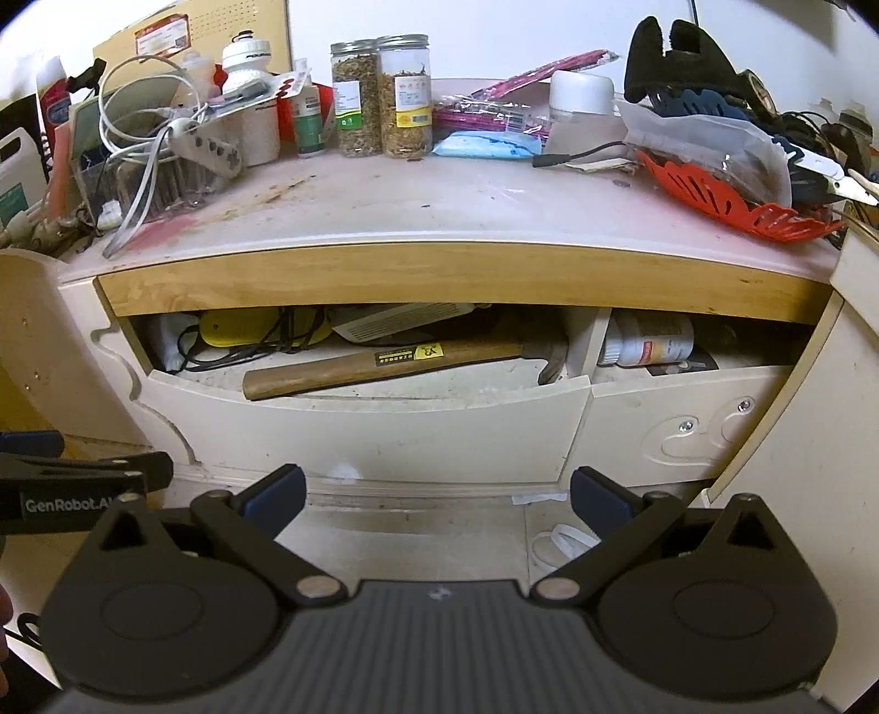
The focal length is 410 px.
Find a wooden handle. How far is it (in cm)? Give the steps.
Position in the image: (385, 363)
Endpoints: (243, 387), (518, 341)
Apparent span = sqrt((518 - 243)^2 + (387 - 341)^2) = 279 px
True span: about 28.5 cm
Distance = focal length * true span / apparent span = 410 * 28.5 / 279 = 41.9 cm
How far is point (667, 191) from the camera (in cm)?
35.7
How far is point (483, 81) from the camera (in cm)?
45.7
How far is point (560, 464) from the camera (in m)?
0.44
